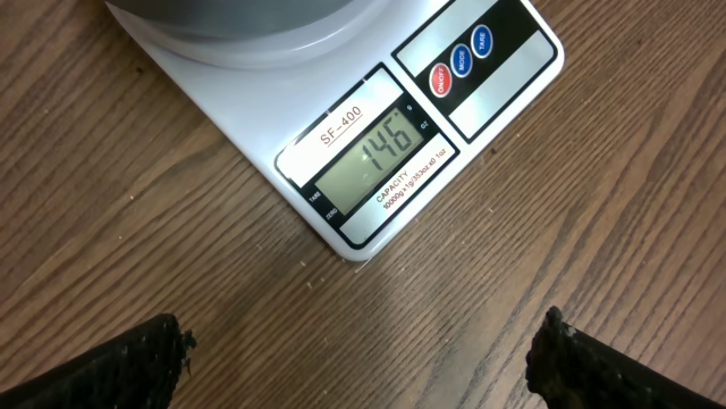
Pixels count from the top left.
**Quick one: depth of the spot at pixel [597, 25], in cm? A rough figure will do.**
20 centimetres

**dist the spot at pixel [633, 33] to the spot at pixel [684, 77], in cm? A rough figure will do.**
4 centimetres

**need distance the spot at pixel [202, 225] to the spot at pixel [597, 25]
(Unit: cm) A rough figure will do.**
23 centimetres

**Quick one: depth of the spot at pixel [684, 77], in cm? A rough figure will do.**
20 centimetres

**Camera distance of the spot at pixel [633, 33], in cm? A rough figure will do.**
20 centimetres

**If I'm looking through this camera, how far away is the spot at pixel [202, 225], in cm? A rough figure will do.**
18 centimetres

